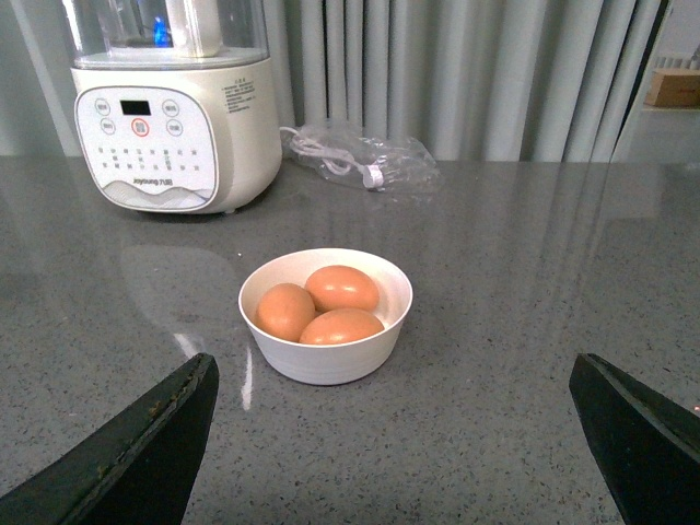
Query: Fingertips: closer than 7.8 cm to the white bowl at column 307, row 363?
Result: no
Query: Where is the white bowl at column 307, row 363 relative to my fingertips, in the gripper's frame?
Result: left 3.5 cm, down 11.6 cm and forward 12.7 cm
